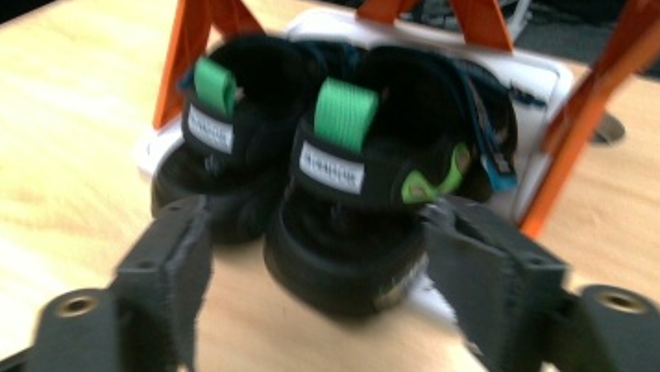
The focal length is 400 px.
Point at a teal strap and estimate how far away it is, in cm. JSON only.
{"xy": [213, 84], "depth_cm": 17.8}
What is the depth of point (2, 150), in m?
0.298
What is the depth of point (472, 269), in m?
0.080
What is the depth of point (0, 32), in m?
0.430
